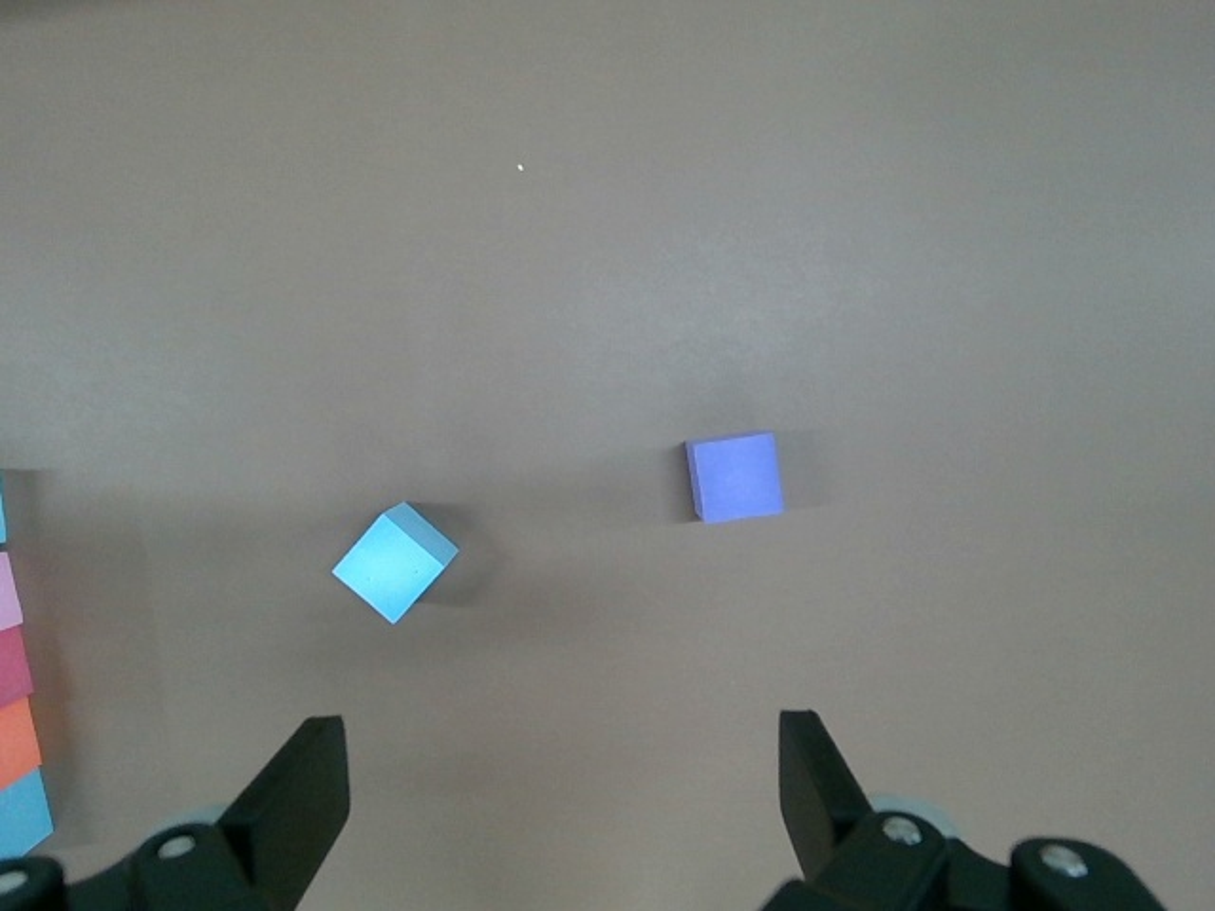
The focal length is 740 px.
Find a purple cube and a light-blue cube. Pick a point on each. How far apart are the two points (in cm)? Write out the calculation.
Purple cube: pixel (735, 469), depth ≈ 53.4 cm
Light-blue cube: pixel (403, 551), depth ≈ 54.0 cm
Offset across the image ≈ 25.0 cm
Depth offset = 54.0 - 53.4 = 0.6 cm
Distance = √(offset across the image² + depth offset²) = √(25.0² + 0.6²) = 25.0 cm
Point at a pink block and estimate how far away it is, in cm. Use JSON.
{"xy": [14, 665], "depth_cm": 59.7}
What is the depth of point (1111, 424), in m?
0.597
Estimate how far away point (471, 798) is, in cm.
62.1
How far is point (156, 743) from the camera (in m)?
0.613
